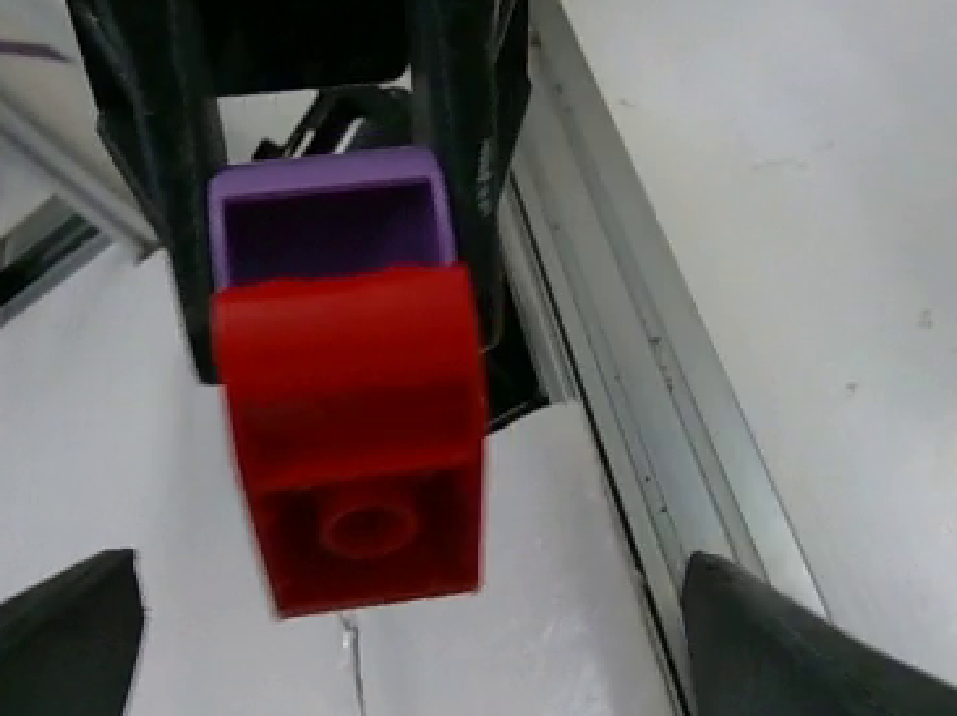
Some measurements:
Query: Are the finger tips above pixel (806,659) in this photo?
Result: Yes.
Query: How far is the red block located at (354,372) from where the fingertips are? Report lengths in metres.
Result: 0.038 metres.
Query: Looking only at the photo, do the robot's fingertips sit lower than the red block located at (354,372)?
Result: Yes.
